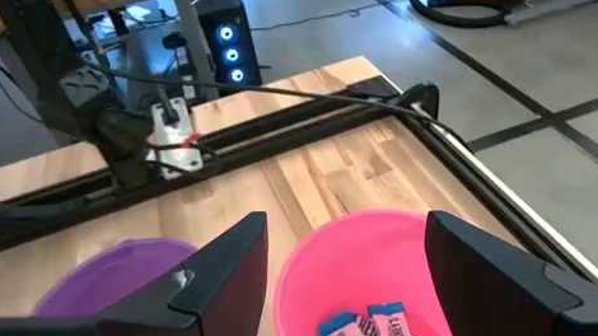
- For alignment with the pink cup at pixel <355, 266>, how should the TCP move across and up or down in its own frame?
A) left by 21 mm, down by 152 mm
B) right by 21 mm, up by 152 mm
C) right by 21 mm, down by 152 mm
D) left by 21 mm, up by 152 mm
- C
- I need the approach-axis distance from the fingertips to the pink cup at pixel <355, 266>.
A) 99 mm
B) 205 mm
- B
